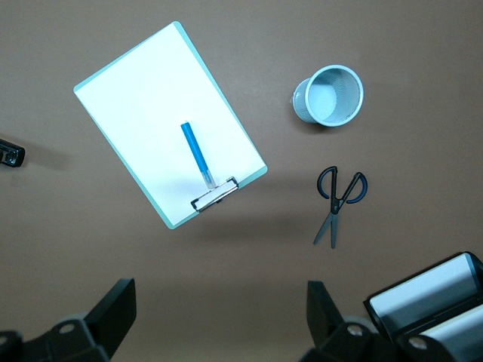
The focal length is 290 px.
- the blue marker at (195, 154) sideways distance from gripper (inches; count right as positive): -3
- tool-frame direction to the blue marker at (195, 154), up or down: up
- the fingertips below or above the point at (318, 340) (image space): above
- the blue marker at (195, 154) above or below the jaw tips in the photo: above
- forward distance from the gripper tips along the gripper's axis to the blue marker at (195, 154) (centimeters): 37
